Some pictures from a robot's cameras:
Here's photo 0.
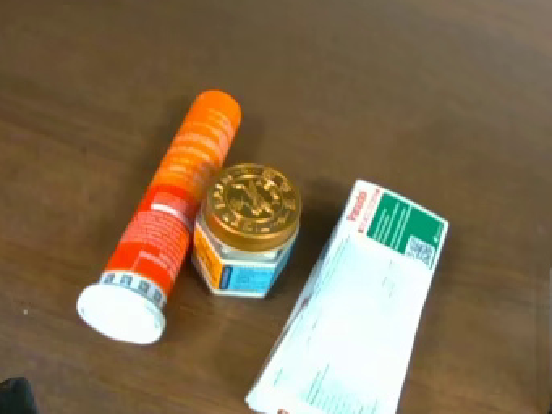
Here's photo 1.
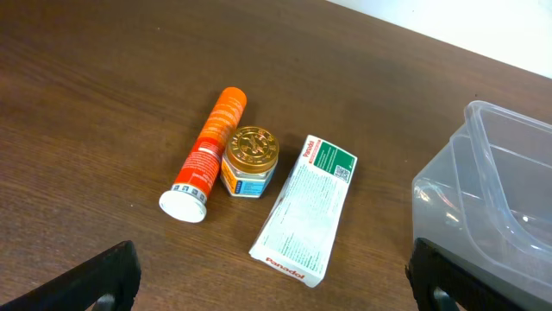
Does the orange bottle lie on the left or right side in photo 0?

left

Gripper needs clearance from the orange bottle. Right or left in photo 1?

right

